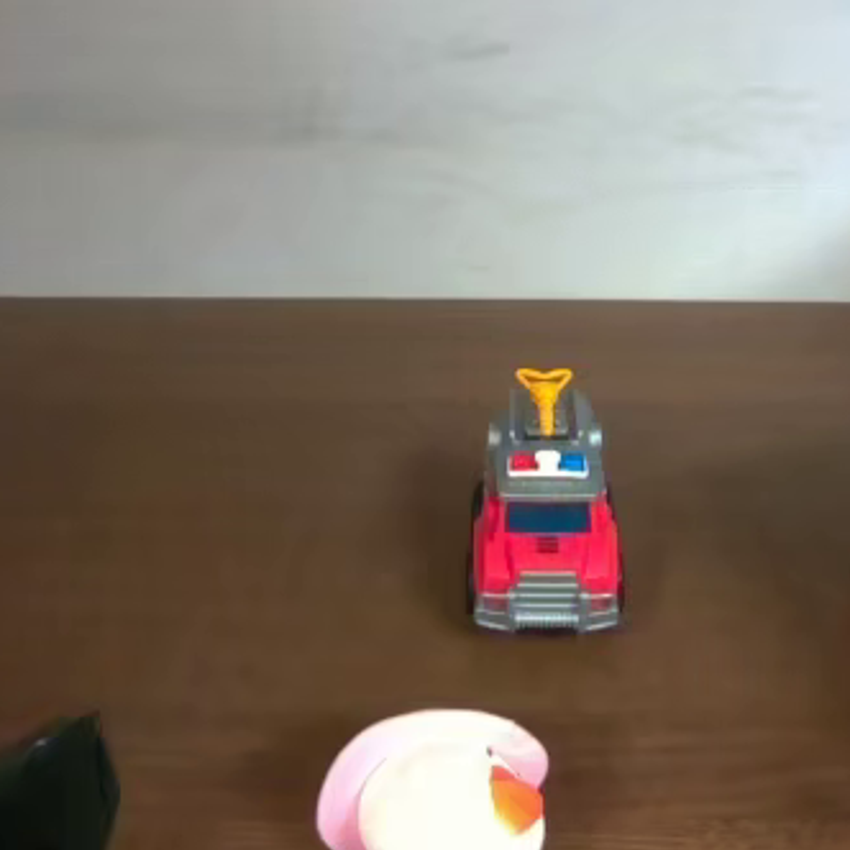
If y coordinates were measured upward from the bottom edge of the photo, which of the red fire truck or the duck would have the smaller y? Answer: the duck
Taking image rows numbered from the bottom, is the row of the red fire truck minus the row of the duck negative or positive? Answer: positive
